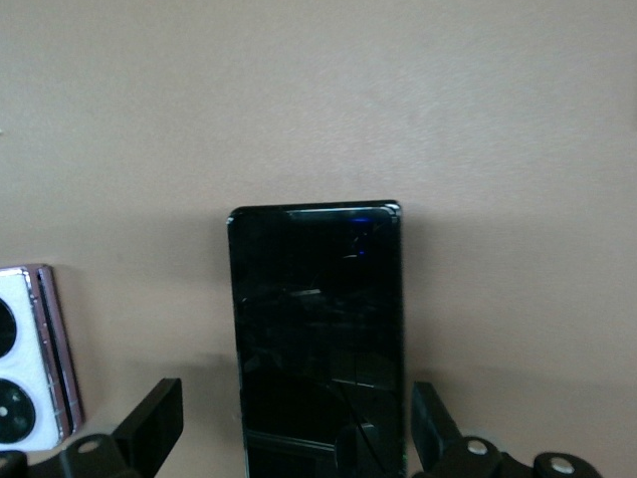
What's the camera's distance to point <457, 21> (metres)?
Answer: Looks like 0.149 metres.
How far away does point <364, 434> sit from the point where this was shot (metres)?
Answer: About 0.159 metres.
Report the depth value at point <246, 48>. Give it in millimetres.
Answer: Around 160 millimetres.
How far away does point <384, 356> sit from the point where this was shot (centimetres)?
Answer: 15.3 centimetres, roughly.
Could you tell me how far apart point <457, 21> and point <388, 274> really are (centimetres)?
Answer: Close to 10.1 centimetres.
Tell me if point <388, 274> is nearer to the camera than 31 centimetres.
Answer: Yes
